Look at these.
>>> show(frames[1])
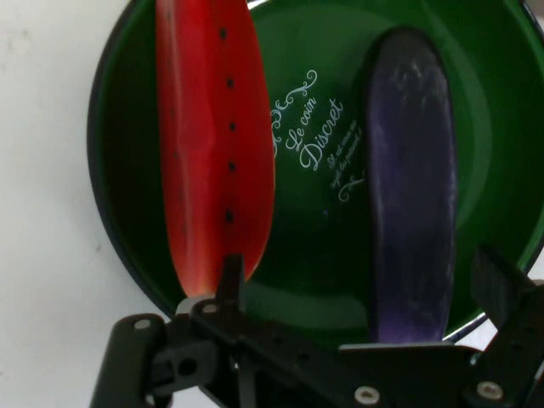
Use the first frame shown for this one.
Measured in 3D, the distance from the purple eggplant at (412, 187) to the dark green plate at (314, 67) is 8.9 centimetres.
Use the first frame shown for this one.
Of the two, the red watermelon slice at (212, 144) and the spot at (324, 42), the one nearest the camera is the red watermelon slice at (212, 144).
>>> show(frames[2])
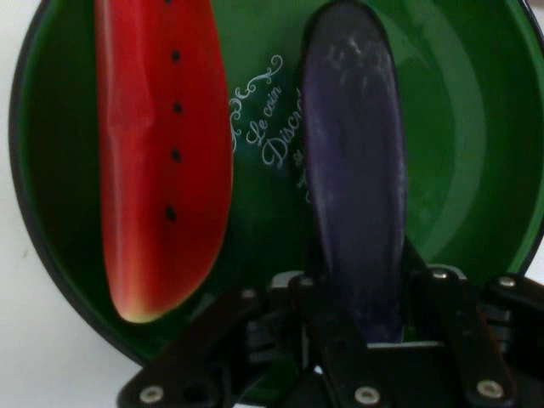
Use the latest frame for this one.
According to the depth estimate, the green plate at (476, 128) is 23.0 centimetres from the camera.
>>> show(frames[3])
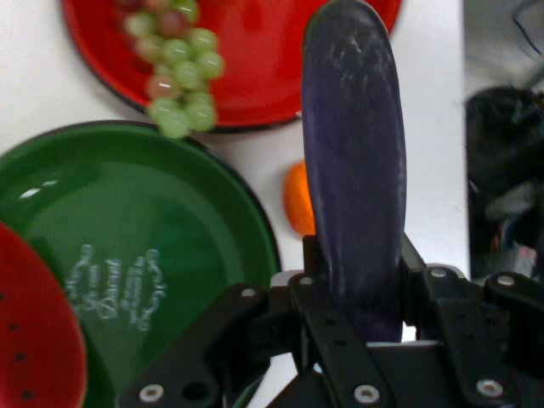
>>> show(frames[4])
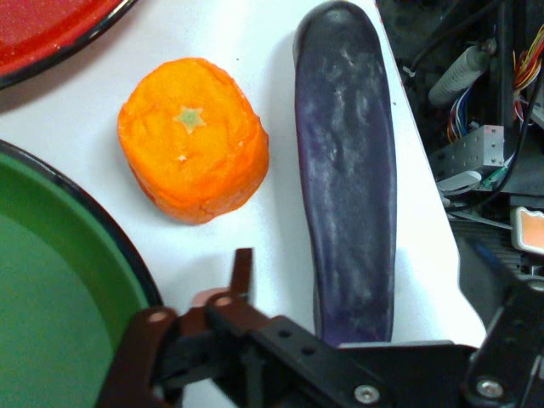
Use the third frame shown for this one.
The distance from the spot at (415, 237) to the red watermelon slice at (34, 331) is 25.1 centimetres.
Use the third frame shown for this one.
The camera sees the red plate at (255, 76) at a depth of 37.7 centimetres.
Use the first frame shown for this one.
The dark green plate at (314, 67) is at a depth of 27.1 centimetres.
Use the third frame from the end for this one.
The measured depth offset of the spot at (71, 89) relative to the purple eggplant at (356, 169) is 5.2 centimetres.
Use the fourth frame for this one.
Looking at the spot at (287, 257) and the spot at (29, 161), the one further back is the spot at (287, 257).
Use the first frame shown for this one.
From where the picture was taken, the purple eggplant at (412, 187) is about 22.4 centimetres away.
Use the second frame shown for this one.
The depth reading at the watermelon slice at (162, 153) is 17.0 centimetres.
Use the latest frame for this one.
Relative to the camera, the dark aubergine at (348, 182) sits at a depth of 21.0 centimetres.
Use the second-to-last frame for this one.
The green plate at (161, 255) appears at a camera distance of 34.9 centimetres.
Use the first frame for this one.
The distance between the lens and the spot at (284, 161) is 27.0 centimetres.
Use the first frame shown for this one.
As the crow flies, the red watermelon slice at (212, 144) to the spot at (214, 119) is 1.1 centimetres.
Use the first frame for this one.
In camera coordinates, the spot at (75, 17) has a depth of 27.4 centimetres.
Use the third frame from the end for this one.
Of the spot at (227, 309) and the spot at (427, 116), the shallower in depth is the spot at (227, 309).
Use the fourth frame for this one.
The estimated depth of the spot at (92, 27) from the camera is 20.2 centimetres.
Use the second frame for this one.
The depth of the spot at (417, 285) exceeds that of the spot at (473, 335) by 3.9 centimetres.
